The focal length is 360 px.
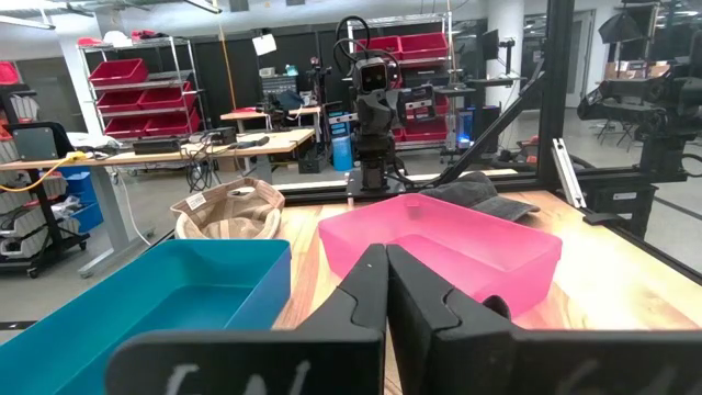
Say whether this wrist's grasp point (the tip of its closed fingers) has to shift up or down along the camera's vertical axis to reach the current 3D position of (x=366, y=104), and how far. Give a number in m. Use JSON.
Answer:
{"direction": "up", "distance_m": 0.177}

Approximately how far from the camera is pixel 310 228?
26.13 inches

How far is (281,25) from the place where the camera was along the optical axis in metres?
4.911

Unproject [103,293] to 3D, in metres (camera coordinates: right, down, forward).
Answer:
(-0.270, 0.100, 0.379)

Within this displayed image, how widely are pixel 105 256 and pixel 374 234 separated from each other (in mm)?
2768

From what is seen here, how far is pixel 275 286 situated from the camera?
0.398 m

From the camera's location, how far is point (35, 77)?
482.7cm

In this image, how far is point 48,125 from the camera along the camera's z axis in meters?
2.200

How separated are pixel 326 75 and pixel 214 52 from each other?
1673mm

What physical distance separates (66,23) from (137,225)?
3.676m

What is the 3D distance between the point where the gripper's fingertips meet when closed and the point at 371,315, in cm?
4.7

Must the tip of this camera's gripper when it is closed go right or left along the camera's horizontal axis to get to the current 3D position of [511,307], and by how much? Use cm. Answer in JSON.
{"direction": "right", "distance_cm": 15.8}

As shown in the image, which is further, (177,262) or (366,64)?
(366,64)

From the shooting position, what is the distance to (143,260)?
43.7cm

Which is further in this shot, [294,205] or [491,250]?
[294,205]

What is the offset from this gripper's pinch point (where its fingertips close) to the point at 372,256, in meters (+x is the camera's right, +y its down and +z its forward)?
(-0.005, -0.004, -0.014)

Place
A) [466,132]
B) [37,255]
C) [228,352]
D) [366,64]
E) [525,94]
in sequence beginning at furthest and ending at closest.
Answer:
[466,132], [37,255], [525,94], [366,64], [228,352]

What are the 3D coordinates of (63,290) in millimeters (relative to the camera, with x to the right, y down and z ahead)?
(-1919, 591, 2316)

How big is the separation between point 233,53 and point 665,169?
17.249ft

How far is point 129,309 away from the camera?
0.408 m

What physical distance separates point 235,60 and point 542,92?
5.074 meters

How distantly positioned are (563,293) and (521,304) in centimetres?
7.6

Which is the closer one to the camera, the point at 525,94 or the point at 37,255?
the point at 525,94

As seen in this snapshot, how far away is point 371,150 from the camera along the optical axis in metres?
0.733

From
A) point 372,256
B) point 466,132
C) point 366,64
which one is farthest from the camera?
point 466,132

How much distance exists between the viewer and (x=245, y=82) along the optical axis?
16.597 ft

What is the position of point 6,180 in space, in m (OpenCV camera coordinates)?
(-2.295, -0.133, 2.320)
